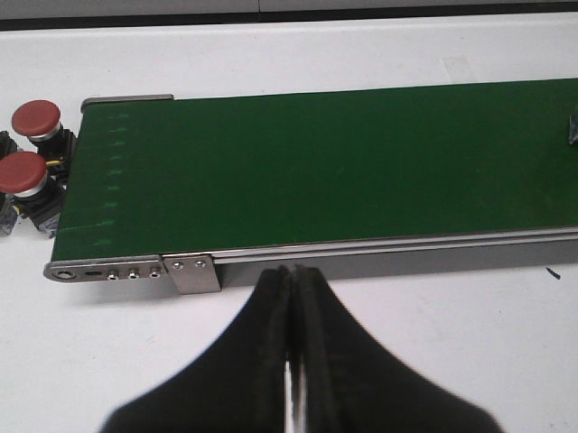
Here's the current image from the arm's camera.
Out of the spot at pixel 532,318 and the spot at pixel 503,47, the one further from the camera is the spot at pixel 503,47.
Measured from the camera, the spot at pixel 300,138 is three hundred sixty-six millimetres away.
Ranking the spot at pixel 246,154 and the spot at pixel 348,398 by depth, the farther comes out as the spot at pixel 246,154.
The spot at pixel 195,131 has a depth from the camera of three hundred sixty-nine millimetres.
